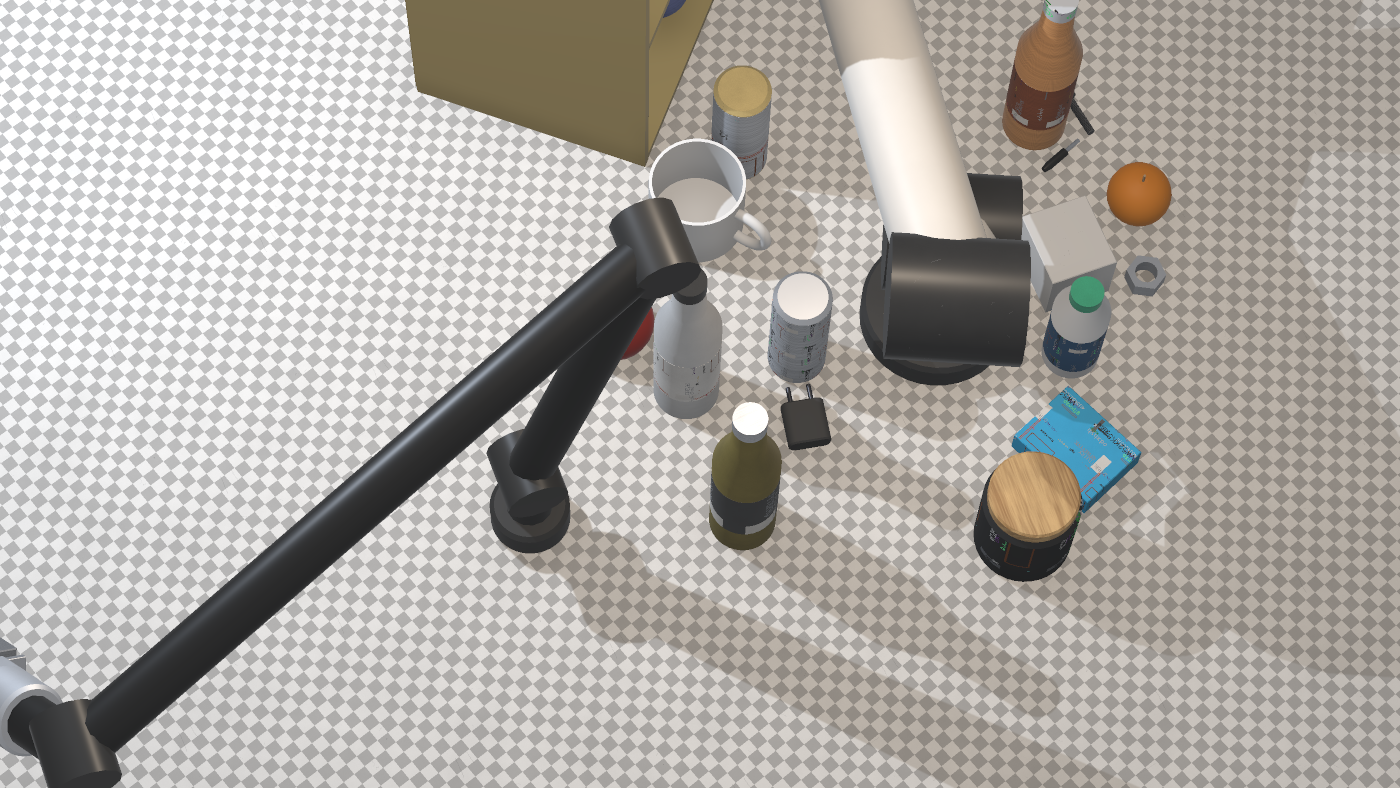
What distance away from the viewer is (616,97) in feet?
10.004

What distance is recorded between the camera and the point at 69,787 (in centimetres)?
248.4

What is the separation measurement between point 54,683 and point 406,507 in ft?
1.133

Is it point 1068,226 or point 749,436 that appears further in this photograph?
point 1068,226

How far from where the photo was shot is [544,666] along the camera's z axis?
2957mm

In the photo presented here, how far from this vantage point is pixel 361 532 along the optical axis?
253.8 cm

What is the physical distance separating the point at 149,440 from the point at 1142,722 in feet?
3.029

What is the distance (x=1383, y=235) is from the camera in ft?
10.301

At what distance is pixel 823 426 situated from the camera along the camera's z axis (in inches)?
119.42

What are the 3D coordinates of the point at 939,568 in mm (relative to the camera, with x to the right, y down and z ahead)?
(214, 156, 3000)

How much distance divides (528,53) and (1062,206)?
507mm

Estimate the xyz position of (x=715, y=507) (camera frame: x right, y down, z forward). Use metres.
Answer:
(0.014, 0.100, 2.947)

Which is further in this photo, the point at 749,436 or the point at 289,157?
the point at 289,157

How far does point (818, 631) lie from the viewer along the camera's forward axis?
2.975 metres

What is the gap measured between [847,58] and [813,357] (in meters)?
0.276

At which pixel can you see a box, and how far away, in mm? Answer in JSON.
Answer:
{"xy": [1066, 248], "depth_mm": 3059}

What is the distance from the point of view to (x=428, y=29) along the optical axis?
3.061 meters
